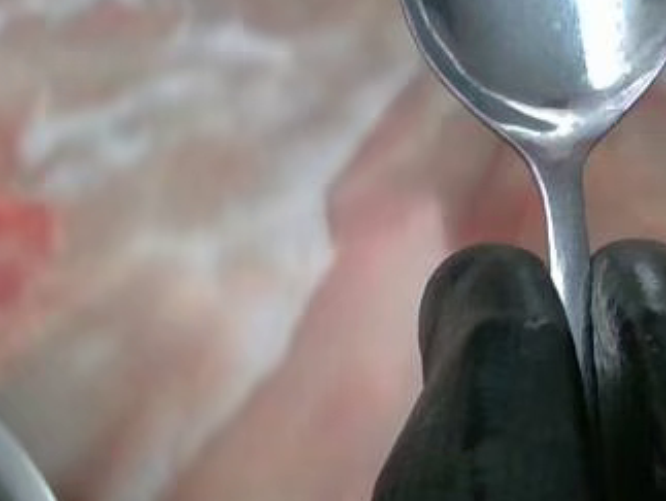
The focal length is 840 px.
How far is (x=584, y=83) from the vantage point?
0.359ft

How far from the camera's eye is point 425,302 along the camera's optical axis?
0.331 ft

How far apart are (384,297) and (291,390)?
31 millimetres

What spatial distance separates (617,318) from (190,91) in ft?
0.64

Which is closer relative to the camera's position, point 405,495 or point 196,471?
point 405,495

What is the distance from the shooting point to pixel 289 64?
0.819 ft

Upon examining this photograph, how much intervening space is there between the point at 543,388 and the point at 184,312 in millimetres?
141

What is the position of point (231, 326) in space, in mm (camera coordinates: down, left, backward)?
(18, 23, -194)

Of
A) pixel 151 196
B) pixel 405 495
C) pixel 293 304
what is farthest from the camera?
pixel 151 196

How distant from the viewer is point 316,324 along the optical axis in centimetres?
19.1

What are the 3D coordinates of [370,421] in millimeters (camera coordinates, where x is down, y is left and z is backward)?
(36, -8, -173)

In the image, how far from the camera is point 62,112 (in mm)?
251

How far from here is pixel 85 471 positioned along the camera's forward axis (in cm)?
17.5

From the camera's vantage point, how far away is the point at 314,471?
0.17 m

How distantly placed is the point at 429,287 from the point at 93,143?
0.540 feet

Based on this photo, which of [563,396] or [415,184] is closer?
[563,396]

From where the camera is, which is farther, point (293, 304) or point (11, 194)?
point (11, 194)

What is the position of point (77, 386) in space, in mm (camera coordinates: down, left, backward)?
(30, 55, -189)

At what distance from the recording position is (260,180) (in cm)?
22.2

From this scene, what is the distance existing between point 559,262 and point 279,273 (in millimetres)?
110

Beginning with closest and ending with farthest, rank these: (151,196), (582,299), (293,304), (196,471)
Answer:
(582,299) → (196,471) → (293,304) → (151,196)

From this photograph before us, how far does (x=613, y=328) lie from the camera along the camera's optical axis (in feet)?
0.24

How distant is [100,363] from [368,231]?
6.9 cm
